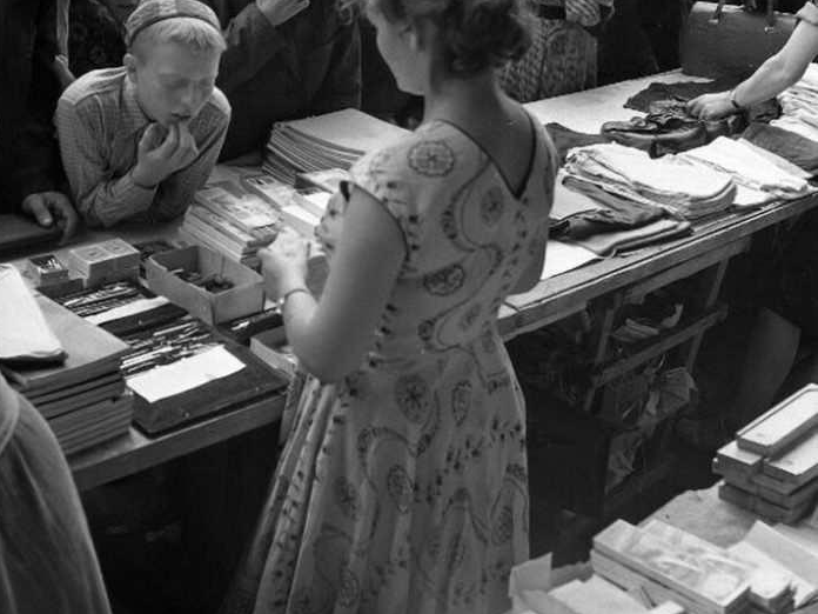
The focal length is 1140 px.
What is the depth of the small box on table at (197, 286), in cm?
228.7
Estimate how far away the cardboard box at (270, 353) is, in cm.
217.8
